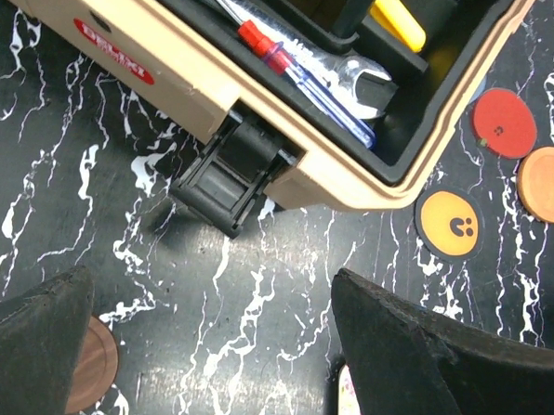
Please say which way the tan toolbox near column 163, row 41 must be moved horizontally for it to be centred in this photo. Answer: right
Hey, if someone wanted to slide the screwdriver near column 270, row 50 so it lines up with the gripper, would they push it right or left in the photo? Answer: left
